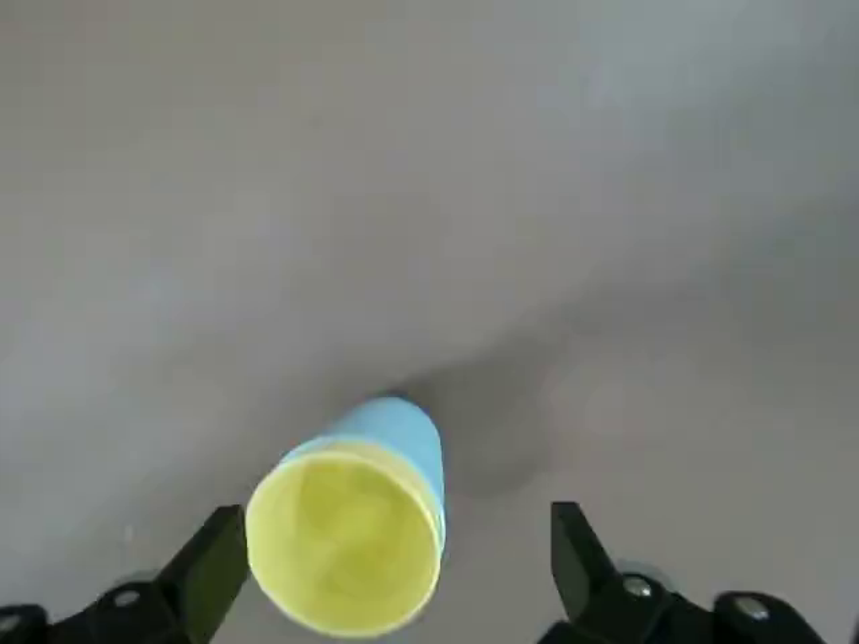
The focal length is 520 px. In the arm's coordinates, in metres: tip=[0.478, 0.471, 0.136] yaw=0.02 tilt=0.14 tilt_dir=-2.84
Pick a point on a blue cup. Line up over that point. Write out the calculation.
Blue cup: at (404, 427)
Going straight down, the gripper lands at: (449, 386)
Offset right in the image ≈ -0.015 m
Offset up in the image ≈ -0.006 m
Image right, in the arm's axes = (cos(yaw), sin(yaw)) = (cos(0.02), sin(0.02)) = (1.000, 0.020)
Image up, in the arm's axes = (-sin(yaw), cos(yaw)) = (-0.020, 1.000)
Move = offset right × image right + offset up × image up = -0.015 × (1.000, 0.020) + (-0.006) × (-0.020, 1.000) = (-0.015, -0.006) m
New position = tip + move = (0.478, 0.471) + (-0.015, -0.006) = (0.463, 0.465) m
Distance to move = √((-0.015)² + (-0.006)²) = 0.016 m
Lined up to begin with (within 0.02 m)? 0.016 < 0.02, so yes
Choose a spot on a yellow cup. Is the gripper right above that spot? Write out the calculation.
Yellow cup: at (346, 542)
Going straight down, the gripper lands at: (449, 386)
Offset right in the image ≈ -0.033 m
Offset up in the image ≈ -0.043 m
Image right, in the arm's axes = (cos(yaw), sin(yaw)) = (cos(0.02), sin(0.02)) = (1.000, 0.020)
Image up, in the arm's axes = (-sin(yaw), cos(yaw)) = (-0.020, 1.000)
Move = offset right × image right + offset up × image up = -0.033 × (1.000, 0.020) + (-0.043) × (-0.020, 1.000) = (-0.032, -0.044) m
New position = tip + move = (0.478, 0.471) + (-0.032, -0.044) = (0.446, 0.427) m
Distance to move = √((-0.032)² + (-0.044)²) = 0.054 m
Lined up (within 0.02 m)? 0.054 ≥ 0.02, so no
